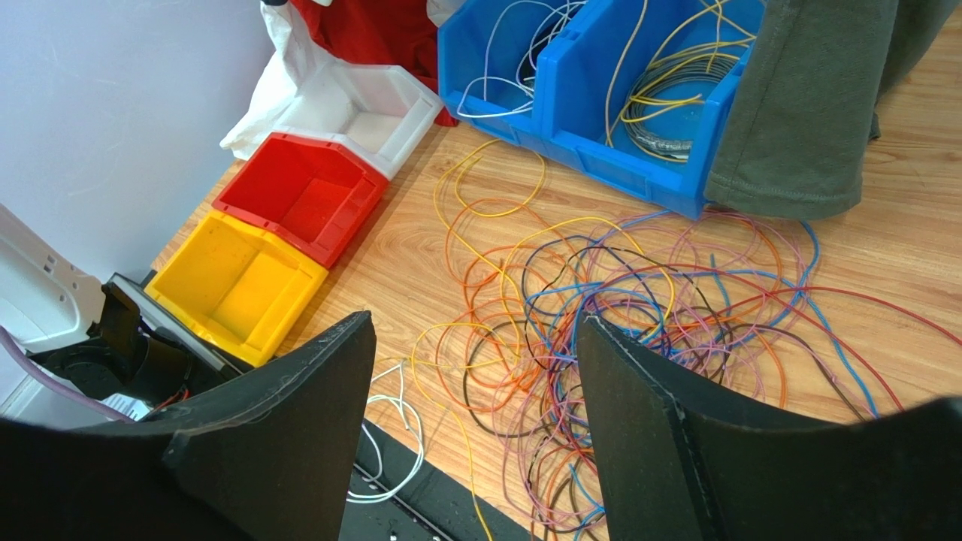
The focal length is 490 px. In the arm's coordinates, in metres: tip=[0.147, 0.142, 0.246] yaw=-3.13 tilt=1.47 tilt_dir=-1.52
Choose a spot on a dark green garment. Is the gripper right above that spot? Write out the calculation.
Dark green garment: at (839, 47)
Where the gripper would land: (609, 469)
Gap right in the image ≈ 0.163 m
Gap up in the image ≈ 0.152 m
Image right, in the arm's axes = (cos(yaw), sin(yaw)) = (cos(-3.13), sin(-3.13)) = (-1.000, -0.012)
Image up, in the arm's axes = (-sin(yaw), cos(yaw)) = (0.012, -1.000)
Move = gap right × image right + gap up × image up = 0.163 × (-1.000, -0.012) + 0.152 × (0.012, -1.000) = (-0.161, -0.154) m
New position = tip + move = (0.147, 0.142) + (-0.161, -0.154) = (-0.014, -0.012) m
Distance to move = √((-0.161)² + (-0.154)²) = 0.223 m
Lined up (within 0.02 m)? 0.223 ≥ 0.02, so no
